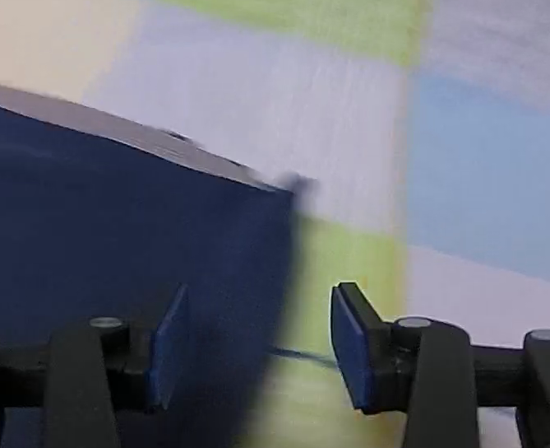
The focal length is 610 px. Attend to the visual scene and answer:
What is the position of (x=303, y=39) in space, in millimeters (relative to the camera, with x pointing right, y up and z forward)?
(17, 107, 346)

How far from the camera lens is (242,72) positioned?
1.048 feet

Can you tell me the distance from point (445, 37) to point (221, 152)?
0.158 m

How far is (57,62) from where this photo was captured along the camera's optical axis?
1.037ft

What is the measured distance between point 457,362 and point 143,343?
0.171 ft

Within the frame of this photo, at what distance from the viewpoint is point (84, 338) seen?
96 mm

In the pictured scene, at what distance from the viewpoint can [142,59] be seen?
32.1 cm

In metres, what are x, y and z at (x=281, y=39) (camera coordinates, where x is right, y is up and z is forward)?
(0.004, 0.106, 0.344)

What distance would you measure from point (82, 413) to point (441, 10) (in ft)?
1.053

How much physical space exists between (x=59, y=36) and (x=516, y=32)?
26.6cm

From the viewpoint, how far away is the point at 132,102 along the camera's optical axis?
0.973 ft

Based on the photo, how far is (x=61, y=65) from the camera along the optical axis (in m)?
0.315

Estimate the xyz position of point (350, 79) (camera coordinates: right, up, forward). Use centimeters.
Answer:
(4.1, 7.8, 32.5)

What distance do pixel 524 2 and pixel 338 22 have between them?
0.364ft

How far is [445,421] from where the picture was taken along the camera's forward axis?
0.072 meters

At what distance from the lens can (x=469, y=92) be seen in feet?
1.089

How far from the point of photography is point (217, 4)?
35.5cm
